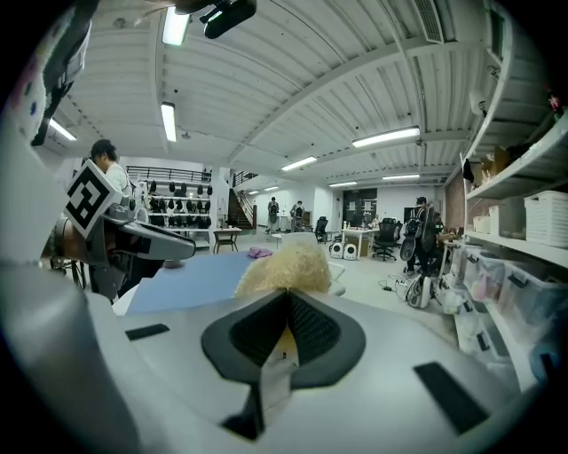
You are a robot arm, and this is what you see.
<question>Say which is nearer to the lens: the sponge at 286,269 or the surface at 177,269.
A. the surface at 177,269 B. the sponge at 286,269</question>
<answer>B</answer>
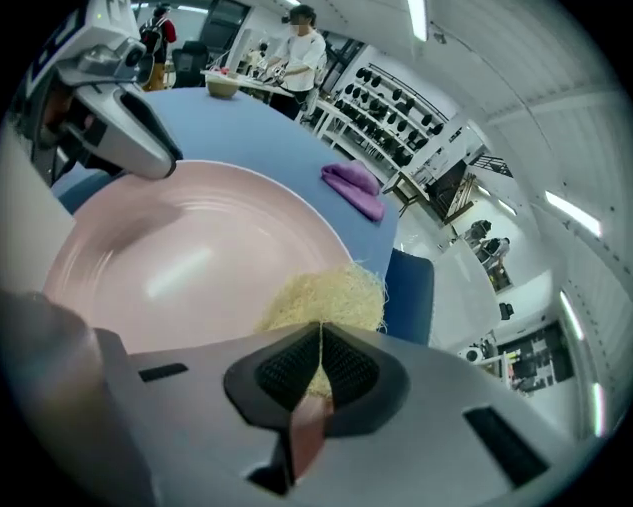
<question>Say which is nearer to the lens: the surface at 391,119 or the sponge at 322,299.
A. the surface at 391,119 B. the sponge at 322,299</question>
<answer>B</answer>
